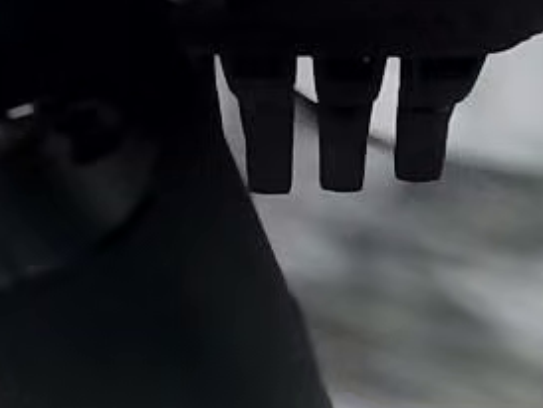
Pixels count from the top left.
Please tell me the depth of the surface at column 109, row 381 as seen from the camera.
Roughly 2.4 inches
Please tell me the depth of the surface at column 345, row 18 as seen from the camera.
Roughly 2.8 inches
Please tell me the depth of the surface at column 10, row 117 as seen from the camera.
Roughly 1.9 inches
Please tell me the depth of the surface at column 2, row 206 as seen from the camera.
Roughly 1.9 inches
